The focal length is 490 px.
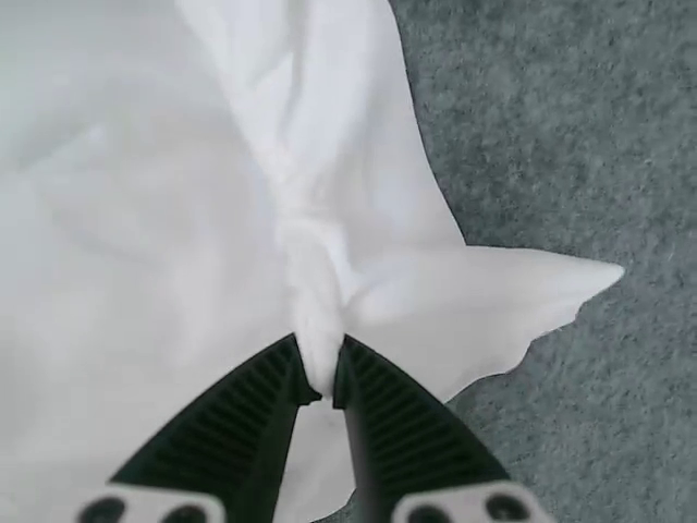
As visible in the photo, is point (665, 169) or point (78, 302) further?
point (665, 169)

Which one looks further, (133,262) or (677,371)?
(677,371)

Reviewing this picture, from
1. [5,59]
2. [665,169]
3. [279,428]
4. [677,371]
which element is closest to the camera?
[279,428]

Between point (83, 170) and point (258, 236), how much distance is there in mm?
55

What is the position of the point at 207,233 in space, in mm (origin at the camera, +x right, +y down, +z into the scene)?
(-50, -9, 164)

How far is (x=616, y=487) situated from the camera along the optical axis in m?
0.276

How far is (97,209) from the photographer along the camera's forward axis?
0.498 feet

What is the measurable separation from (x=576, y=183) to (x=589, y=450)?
5.71 inches

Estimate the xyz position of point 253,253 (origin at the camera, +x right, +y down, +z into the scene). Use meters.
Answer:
(-0.036, -0.003, 0.168)

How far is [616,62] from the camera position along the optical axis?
19.9cm

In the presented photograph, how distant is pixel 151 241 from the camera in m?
0.159

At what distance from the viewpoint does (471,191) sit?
19.5 centimetres

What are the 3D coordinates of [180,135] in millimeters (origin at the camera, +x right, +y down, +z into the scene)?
(-56, -40, 154)

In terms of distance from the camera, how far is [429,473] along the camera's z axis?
0.084 m

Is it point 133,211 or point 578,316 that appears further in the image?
point 578,316

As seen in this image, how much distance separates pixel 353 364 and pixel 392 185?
0.081 metres

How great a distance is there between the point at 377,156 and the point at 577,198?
9.7 cm

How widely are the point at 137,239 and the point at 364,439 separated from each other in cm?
10.5

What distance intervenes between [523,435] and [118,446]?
0.180m

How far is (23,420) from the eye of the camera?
169mm

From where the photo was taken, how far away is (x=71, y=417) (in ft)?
0.557

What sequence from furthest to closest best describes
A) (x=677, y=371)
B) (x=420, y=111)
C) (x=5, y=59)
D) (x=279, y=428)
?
(x=677, y=371), (x=420, y=111), (x=5, y=59), (x=279, y=428)

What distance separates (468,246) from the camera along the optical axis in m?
0.197
